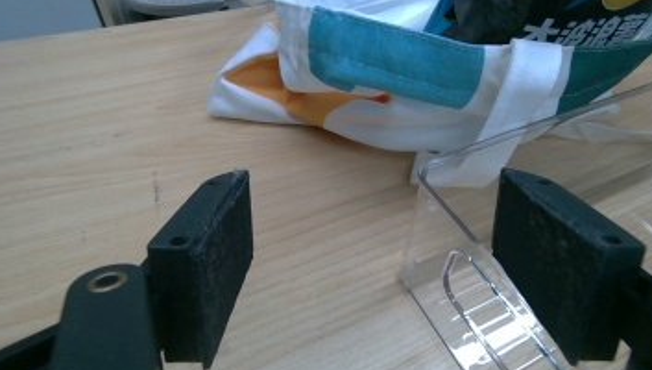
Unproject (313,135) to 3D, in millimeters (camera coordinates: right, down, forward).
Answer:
(-10, -38, 310)

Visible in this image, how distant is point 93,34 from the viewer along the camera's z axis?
0.430 meters

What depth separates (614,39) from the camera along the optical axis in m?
0.236

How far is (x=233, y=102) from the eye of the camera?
0.310 m

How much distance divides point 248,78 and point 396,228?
0.163 meters

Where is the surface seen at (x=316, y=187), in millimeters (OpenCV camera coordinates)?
(-6, 2, 271)

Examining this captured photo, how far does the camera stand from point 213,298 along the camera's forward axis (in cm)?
7.6

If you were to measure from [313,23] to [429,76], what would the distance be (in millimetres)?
67

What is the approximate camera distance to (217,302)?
79 mm

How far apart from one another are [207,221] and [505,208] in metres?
0.069

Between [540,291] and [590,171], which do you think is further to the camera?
[590,171]

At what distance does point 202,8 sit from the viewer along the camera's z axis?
1741 mm

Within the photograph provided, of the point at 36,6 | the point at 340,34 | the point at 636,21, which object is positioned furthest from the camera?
the point at 36,6

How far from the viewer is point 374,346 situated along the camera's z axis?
196mm

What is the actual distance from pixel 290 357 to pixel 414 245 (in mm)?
81

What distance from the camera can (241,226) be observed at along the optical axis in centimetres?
9.2

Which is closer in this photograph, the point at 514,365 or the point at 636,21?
the point at 514,365

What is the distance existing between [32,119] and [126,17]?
5.766 feet

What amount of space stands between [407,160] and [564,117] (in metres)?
0.111

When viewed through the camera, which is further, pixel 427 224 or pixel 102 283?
pixel 427 224

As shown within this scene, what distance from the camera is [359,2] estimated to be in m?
0.364

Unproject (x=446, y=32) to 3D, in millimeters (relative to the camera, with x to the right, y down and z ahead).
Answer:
(76, -96, 249)

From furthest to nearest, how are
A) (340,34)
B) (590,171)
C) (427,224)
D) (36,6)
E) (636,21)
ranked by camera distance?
(36,6)
(590,171)
(636,21)
(340,34)
(427,224)
